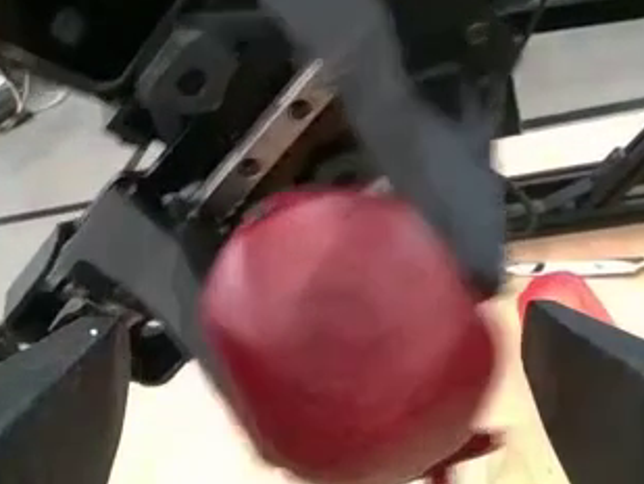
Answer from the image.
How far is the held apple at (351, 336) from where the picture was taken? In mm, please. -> 92 mm
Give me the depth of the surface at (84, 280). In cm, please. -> 16.1 cm
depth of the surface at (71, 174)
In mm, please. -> 3259 mm
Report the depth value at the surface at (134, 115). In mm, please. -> 171 mm
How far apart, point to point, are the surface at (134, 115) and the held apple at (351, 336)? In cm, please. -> 10.6 cm
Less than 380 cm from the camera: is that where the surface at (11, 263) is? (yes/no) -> yes
